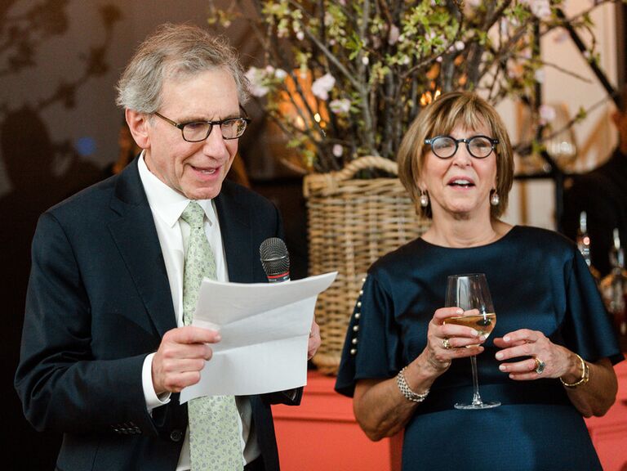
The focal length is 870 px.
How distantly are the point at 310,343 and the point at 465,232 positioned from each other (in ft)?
2.36

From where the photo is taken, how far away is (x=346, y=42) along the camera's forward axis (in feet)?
8.90

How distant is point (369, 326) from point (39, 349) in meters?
0.95

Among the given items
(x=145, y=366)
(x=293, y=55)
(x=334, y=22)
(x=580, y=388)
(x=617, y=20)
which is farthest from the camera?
(x=617, y=20)

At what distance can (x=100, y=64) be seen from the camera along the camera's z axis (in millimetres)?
2828

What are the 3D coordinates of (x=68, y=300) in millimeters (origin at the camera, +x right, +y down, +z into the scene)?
(-437, 116, 1551)

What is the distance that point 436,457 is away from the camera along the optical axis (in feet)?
6.91

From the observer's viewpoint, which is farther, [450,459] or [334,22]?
[334,22]

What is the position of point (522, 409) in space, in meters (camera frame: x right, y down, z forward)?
(0.50, 0.42, 2.10)

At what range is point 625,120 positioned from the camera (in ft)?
14.4

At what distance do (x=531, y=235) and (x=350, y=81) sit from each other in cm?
95

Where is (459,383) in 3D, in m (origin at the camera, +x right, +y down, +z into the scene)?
(0.36, 0.36, 2.13)

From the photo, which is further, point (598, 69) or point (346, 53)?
point (598, 69)

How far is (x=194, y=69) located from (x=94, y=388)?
1.98 feet

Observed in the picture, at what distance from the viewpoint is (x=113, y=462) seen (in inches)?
61.9

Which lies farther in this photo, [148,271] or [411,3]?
[411,3]

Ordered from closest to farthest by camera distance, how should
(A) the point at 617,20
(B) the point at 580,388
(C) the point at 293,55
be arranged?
(B) the point at 580,388 < (C) the point at 293,55 < (A) the point at 617,20

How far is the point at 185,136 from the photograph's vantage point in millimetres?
1614

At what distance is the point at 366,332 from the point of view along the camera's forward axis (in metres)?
2.24

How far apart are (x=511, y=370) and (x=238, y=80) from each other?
856 millimetres

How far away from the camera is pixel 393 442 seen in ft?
8.48

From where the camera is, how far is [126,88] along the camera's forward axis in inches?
65.7

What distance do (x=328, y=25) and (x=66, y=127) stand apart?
911mm
